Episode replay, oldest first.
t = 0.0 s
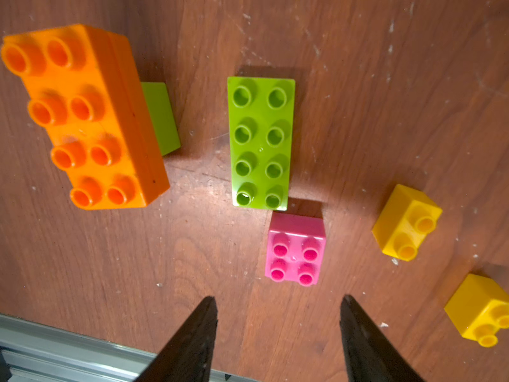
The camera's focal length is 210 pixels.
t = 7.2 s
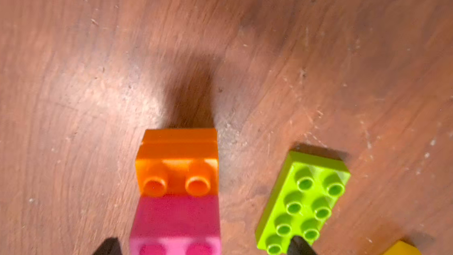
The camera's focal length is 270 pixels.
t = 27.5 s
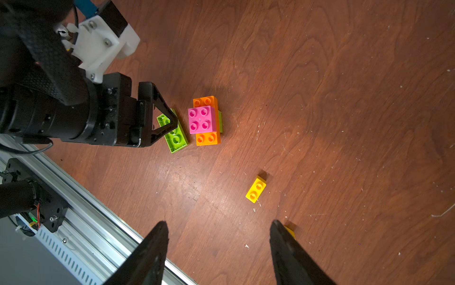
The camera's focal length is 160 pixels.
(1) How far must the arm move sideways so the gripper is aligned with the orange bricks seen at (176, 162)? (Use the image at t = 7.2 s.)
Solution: Left: 1.2 cm
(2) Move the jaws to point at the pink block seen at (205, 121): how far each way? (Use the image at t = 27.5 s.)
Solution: Left: 2.0 cm and up: 1.6 cm
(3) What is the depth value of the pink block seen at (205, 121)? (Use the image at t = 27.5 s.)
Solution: 20.6 cm
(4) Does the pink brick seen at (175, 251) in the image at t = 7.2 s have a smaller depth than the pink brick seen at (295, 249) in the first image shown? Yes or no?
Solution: Yes
